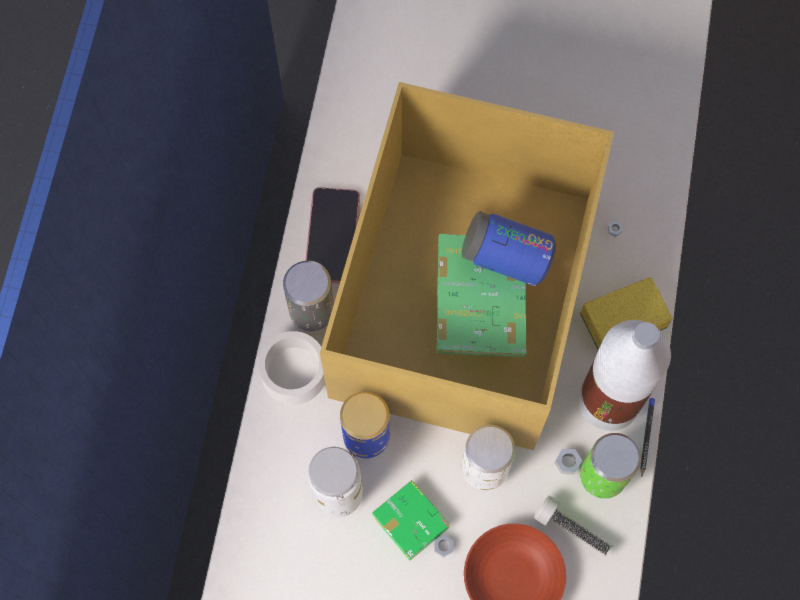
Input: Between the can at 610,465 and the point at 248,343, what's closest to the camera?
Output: The can at 610,465
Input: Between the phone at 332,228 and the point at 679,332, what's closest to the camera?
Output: The phone at 332,228
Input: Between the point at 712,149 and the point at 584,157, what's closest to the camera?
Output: The point at 584,157
